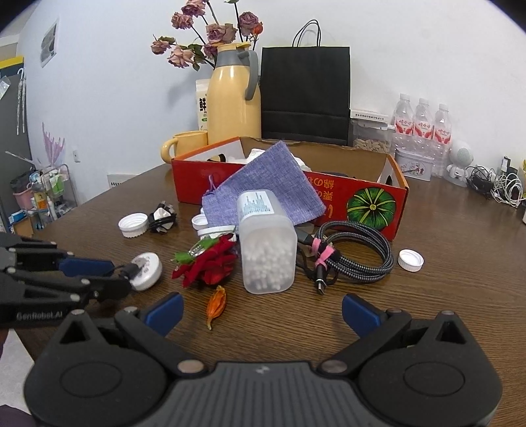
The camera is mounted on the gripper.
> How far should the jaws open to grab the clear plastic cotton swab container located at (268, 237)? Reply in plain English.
To grasp the clear plastic cotton swab container located at (268, 237), the gripper must open about 1.7 in.
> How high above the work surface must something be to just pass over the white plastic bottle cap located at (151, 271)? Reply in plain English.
Measured up from the work surface, the highest point of the white plastic bottle cap located at (151, 271) is at 1.0 in.
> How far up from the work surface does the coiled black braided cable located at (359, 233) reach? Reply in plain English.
As it sits, the coiled black braided cable located at (359, 233) is 0.7 in tall.
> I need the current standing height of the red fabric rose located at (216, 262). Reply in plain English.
As it sits, the red fabric rose located at (216, 262) is 1.7 in tall.
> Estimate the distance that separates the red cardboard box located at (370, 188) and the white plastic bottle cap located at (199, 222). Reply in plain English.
In the real scene, the red cardboard box located at (370, 188) and the white plastic bottle cap located at (199, 222) are separated by 8.2 in, point to point.
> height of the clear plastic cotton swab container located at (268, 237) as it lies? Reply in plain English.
In this pose, the height of the clear plastic cotton swab container located at (268, 237) is 2.6 in.
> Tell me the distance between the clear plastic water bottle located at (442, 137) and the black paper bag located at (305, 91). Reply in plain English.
The estimated distance from the black paper bag located at (305, 91) to the clear plastic water bottle located at (442, 137) is 16.2 in.
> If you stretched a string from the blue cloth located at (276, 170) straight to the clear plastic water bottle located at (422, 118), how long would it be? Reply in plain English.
The straight-line distance between the blue cloth located at (276, 170) and the clear plastic water bottle located at (422, 118) is 22.9 in.
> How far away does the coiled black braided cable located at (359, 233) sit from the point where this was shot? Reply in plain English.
From where the picture was taken, the coiled black braided cable located at (359, 233) is about 10.6 in away.
